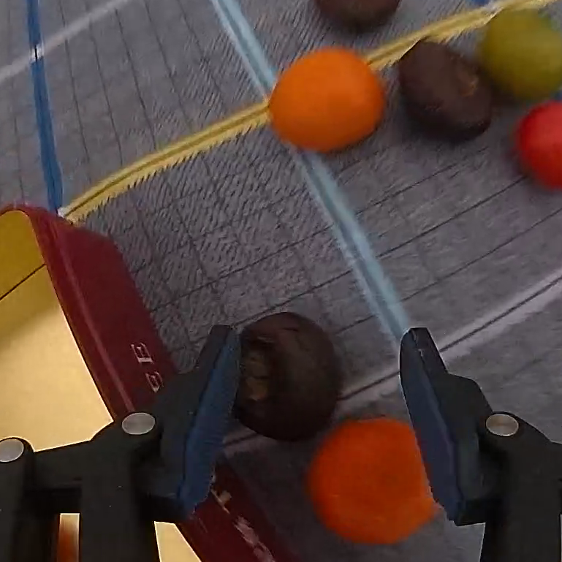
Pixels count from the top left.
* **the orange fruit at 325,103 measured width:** 40 millimeters.
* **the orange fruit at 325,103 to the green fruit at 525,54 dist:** 72 millimeters.
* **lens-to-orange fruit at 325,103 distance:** 143 millimeters.
